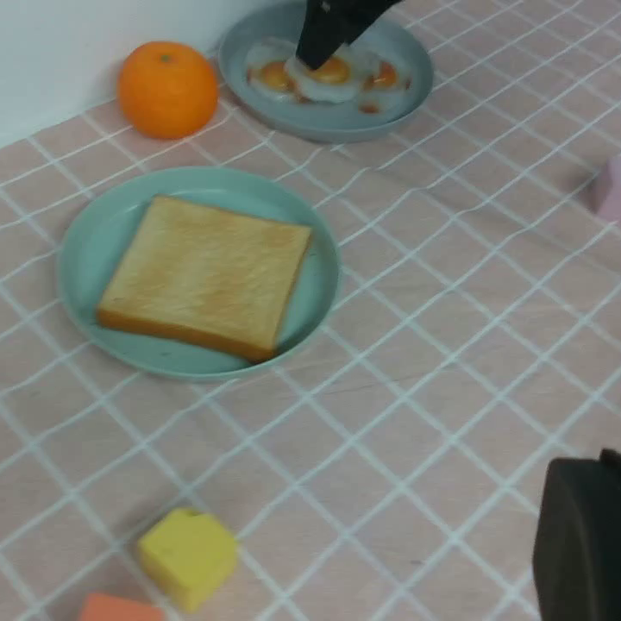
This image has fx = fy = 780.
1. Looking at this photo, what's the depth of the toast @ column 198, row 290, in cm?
Around 52.3 cm.
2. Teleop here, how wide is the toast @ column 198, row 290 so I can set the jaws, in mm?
Close to 121 mm.
